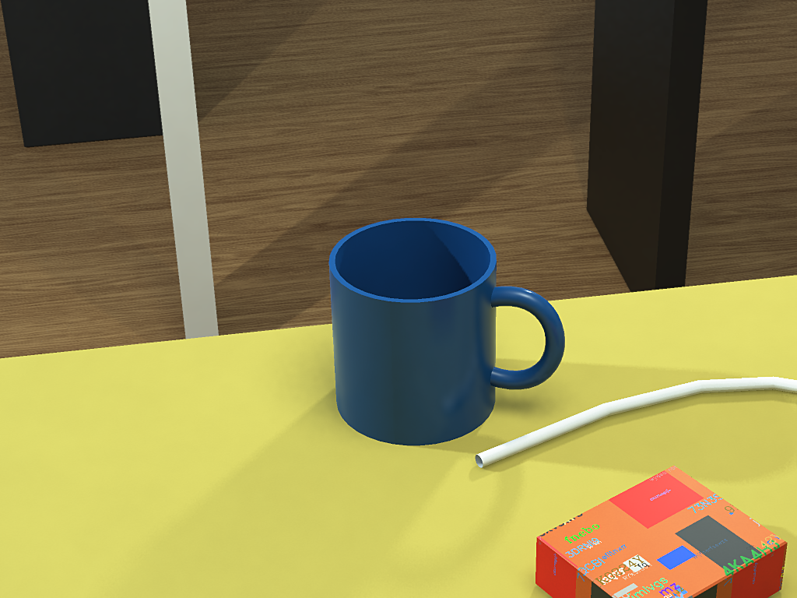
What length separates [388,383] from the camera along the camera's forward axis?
2.648 feet

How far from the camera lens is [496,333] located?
911 millimetres

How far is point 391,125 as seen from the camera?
9.341ft

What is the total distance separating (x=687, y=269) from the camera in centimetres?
240.7

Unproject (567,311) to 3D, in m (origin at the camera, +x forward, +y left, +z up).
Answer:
(0.929, -0.096, -0.007)

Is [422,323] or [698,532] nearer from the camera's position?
[698,532]

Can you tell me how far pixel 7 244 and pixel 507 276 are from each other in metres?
0.778

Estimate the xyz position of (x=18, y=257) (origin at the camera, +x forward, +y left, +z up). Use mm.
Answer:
(2487, 581, 64)

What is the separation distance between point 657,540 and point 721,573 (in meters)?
0.033

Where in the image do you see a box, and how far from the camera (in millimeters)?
(661,546), 710 millimeters

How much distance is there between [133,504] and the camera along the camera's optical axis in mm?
790

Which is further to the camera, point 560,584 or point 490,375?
point 490,375

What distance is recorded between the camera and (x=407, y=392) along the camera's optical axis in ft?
2.650

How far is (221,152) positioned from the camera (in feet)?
9.105

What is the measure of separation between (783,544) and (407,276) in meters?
0.255

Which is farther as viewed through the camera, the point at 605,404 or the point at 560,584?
the point at 605,404

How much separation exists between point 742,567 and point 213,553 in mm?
241

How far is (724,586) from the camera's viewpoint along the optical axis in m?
0.695
